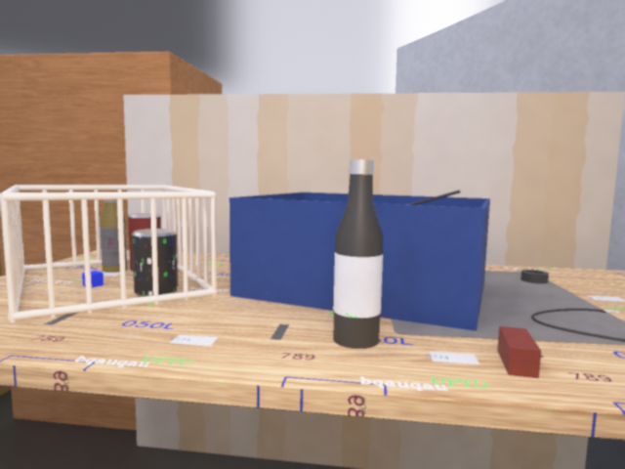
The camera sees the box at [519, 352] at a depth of 48.1 centimeters.
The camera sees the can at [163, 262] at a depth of 75.7 centimeters.
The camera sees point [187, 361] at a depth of 51.0 centimeters.
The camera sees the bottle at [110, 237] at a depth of 93.3 centimeters.
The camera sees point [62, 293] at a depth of 77.7 centimeters.
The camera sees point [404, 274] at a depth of 64.8 centimeters.
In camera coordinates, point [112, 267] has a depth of 94.2 centimeters.
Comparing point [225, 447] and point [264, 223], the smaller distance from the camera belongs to point [264, 223].
